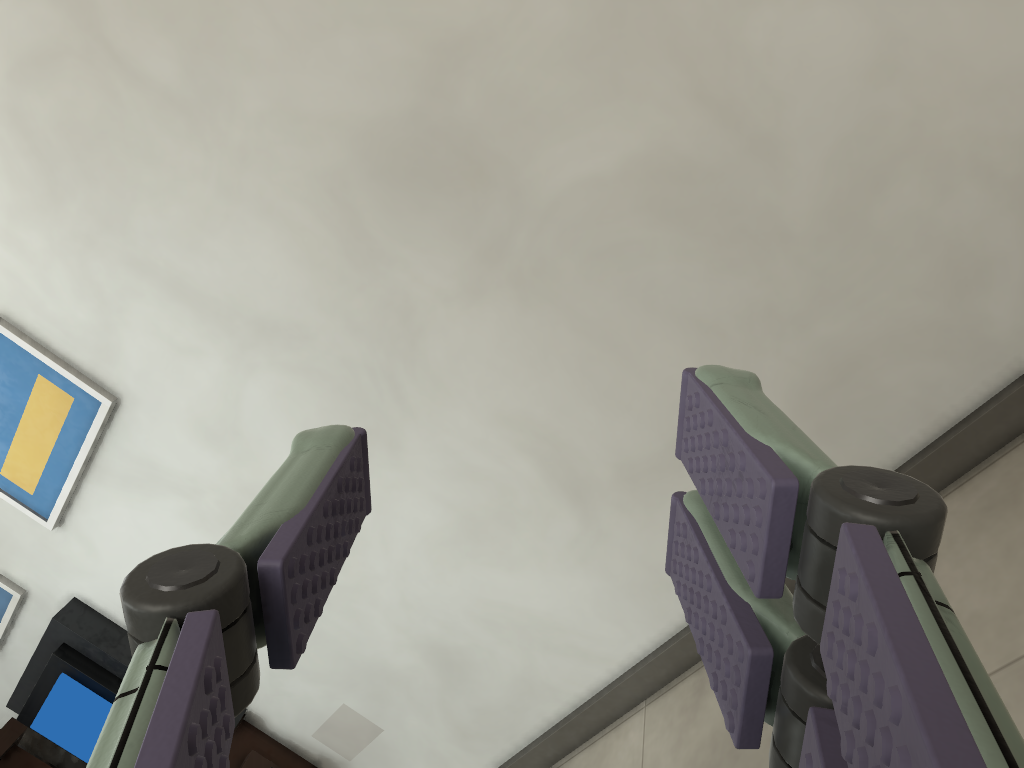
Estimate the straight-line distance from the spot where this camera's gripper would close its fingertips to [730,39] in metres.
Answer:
1.427

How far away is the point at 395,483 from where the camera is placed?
6.407ft

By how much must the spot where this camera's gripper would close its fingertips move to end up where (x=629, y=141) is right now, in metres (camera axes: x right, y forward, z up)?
(0.233, 1.317, 0.506)

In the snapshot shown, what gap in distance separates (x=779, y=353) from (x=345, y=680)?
5.621ft

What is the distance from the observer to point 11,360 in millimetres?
2022

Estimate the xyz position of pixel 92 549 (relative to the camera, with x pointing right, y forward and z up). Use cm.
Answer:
(-134.8, 232.9, -53.2)

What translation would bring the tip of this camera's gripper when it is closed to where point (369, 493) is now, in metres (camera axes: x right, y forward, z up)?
(-0.030, 0.015, 0.001)

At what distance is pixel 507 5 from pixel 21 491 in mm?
2044

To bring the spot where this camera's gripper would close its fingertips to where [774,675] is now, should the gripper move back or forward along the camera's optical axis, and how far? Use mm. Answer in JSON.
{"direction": "back", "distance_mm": 21}

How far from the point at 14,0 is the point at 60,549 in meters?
1.629

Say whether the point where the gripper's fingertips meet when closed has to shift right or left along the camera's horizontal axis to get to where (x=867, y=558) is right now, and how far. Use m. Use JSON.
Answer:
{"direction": "right", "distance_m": 0.035}

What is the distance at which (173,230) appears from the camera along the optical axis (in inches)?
68.89

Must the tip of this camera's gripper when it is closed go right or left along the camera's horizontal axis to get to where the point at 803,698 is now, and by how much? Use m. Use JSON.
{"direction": "right", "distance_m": 0.036}

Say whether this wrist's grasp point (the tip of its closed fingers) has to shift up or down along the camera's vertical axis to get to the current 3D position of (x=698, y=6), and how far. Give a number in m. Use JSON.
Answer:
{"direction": "up", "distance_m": 0.710}

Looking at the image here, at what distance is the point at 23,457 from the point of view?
2.185m

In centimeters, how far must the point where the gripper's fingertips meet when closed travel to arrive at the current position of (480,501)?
181.7

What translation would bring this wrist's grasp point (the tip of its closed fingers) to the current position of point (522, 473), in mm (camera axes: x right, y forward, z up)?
(25, 1725, -206)

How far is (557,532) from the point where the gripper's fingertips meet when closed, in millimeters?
1827

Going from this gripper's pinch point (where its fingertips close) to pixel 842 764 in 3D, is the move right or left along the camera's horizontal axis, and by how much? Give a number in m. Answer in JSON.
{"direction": "right", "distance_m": 0.036}

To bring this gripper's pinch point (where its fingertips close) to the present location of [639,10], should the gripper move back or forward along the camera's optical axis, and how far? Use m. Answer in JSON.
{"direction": "forward", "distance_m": 1.213}
